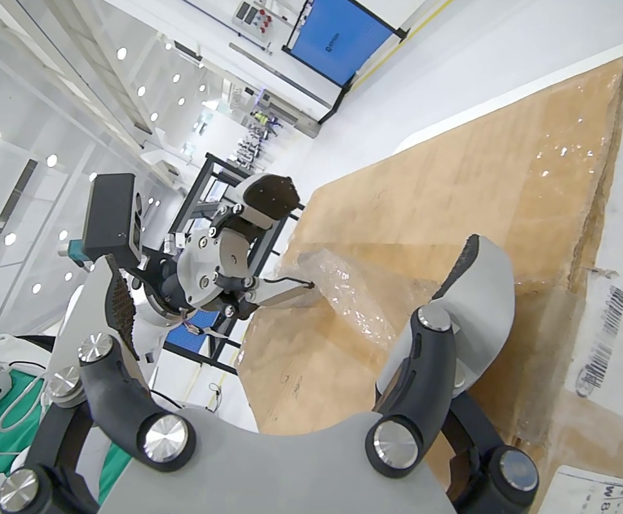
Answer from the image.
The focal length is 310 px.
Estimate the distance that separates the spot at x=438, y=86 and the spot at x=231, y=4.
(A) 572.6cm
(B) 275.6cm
(B)
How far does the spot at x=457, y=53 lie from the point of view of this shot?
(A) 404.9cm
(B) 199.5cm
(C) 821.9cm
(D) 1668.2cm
(B)
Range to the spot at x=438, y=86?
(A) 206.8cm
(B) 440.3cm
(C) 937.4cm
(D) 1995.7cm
(A)
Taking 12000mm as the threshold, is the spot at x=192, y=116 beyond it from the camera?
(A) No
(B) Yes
(A)
